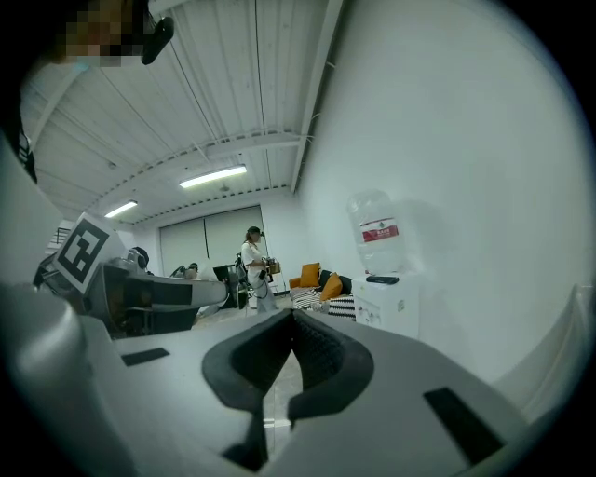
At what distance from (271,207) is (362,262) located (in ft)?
10.56

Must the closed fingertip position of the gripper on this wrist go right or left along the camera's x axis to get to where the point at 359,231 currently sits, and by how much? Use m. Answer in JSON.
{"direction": "right", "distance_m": 0.358}

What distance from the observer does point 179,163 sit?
1680mm

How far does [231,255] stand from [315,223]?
97.01 inches

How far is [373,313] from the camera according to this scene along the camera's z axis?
0.69 metres

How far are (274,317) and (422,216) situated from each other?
0.86 metres

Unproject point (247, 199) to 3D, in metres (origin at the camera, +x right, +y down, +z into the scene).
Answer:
(-1.355, -1.089, 3.647)

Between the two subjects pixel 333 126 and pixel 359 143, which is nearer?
pixel 359 143

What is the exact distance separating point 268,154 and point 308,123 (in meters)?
1.00

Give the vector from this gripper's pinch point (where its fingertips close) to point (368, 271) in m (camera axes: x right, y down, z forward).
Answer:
(0.421, 0.132, 0.653)

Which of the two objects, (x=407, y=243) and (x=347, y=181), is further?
(x=347, y=181)

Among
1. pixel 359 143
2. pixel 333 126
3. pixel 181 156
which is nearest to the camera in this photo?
pixel 359 143

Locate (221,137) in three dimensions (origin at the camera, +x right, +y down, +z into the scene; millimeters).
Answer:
(-1099, -1487, 1638)

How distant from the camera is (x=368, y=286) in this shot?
0.68m

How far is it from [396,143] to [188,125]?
7.353 ft

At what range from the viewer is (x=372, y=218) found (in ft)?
2.24

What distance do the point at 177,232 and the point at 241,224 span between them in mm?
2010

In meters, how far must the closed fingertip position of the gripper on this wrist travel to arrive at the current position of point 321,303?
1.26

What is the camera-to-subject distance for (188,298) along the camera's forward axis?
0.357 ft

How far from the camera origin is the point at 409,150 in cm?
56.5

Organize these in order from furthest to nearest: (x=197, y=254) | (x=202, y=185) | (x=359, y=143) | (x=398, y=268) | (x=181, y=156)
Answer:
(x=197, y=254)
(x=202, y=185)
(x=181, y=156)
(x=359, y=143)
(x=398, y=268)

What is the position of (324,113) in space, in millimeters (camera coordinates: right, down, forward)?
(330, -1518, 1340)

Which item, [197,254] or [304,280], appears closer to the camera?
[304,280]

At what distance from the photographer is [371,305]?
0.69 meters

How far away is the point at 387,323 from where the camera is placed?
1.881 feet

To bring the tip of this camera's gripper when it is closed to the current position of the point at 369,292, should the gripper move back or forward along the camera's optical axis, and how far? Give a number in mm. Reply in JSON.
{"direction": "forward", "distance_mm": 569}

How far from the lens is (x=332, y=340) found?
2.54 inches
